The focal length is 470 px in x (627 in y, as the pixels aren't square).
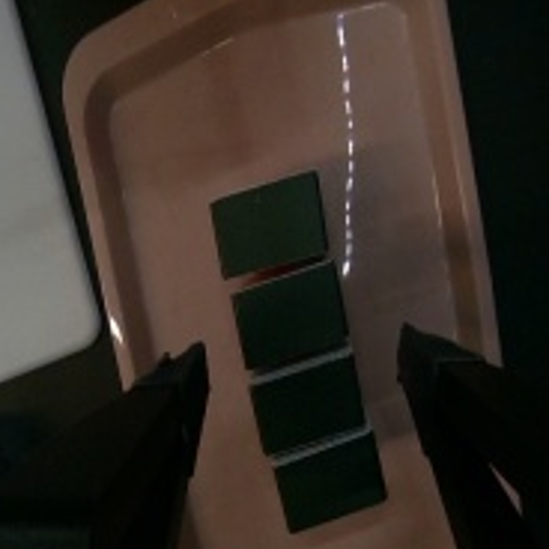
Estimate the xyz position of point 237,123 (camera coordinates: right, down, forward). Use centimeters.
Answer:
(-1.6, -4.7, 20.0)

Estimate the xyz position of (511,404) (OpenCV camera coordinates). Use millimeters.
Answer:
(48, 20, 93)

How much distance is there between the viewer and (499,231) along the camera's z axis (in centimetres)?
19.8

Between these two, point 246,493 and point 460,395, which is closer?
point 460,395

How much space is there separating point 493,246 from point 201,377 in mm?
135

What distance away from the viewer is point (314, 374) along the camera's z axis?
16.8 cm

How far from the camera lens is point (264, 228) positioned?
6.61 inches

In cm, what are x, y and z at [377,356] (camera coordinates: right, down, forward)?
(4.5, 2.7, 20.3)

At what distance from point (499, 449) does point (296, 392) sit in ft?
0.285

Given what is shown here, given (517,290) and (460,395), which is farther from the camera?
(517,290)

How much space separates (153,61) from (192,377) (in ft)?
0.378

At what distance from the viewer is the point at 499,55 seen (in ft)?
0.638

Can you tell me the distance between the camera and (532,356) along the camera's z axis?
201mm

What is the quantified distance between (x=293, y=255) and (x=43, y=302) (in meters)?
0.117

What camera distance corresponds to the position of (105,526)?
7.5 cm

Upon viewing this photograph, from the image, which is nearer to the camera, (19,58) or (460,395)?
(460,395)

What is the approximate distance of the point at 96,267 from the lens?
0.207 metres

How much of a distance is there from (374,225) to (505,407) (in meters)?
0.114

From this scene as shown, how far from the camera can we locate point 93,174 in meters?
0.196

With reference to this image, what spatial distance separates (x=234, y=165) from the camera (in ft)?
0.658

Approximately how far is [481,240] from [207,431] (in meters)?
0.133
